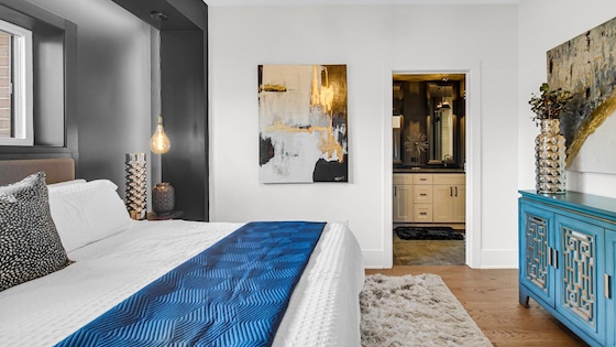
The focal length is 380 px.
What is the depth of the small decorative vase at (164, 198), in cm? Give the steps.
Opposite edges: (163, 182), (163, 214)
Physical size ≈ 28.0 cm
Size in pixels = 214 - 182 = 32 px
Depth = focal length * physical size / size in pixels = 380 * 28.0 / 32 = 332.5 cm
